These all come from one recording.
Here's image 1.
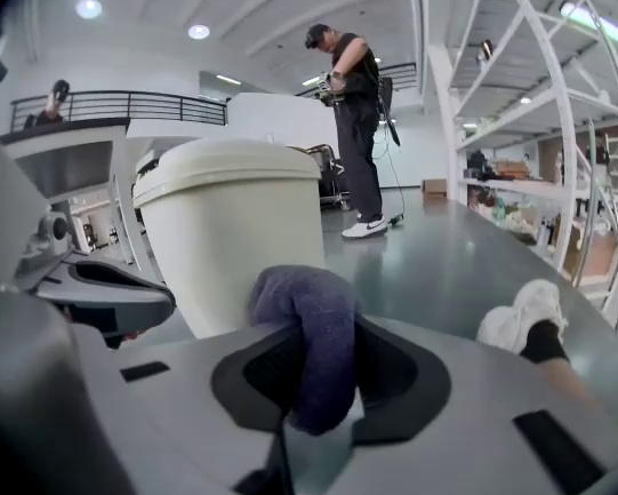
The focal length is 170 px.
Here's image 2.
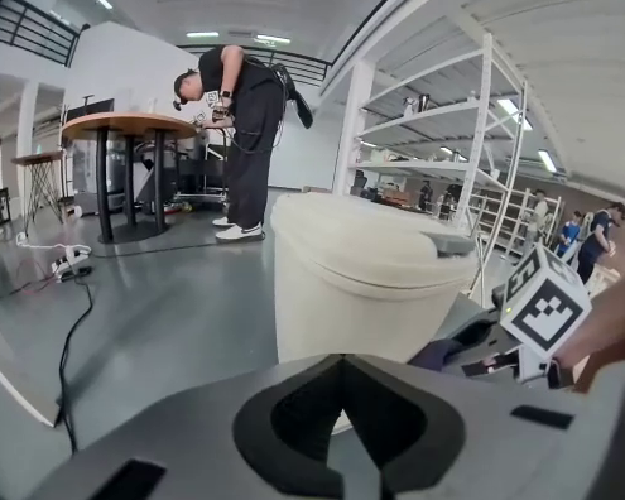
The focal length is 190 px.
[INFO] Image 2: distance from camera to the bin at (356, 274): 12 centimeters
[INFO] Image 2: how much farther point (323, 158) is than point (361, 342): 539 centimeters
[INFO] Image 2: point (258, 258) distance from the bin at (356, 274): 99 centimeters
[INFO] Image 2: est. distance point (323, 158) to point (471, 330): 609 centimeters
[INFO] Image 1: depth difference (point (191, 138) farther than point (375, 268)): 341 centimeters
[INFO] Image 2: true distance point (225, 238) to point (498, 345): 132 centimeters
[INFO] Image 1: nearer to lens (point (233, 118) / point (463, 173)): point (463, 173)
